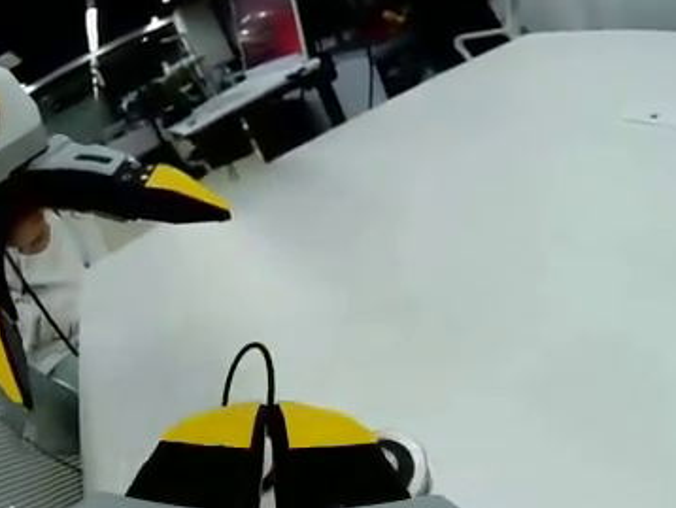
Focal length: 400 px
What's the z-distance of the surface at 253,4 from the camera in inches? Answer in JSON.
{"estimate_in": 26}

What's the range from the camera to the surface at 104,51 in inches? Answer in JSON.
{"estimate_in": 134}

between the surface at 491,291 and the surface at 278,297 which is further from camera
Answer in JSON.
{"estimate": "surface at 278,297"}

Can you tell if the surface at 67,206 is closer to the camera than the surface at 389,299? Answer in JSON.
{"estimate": true}

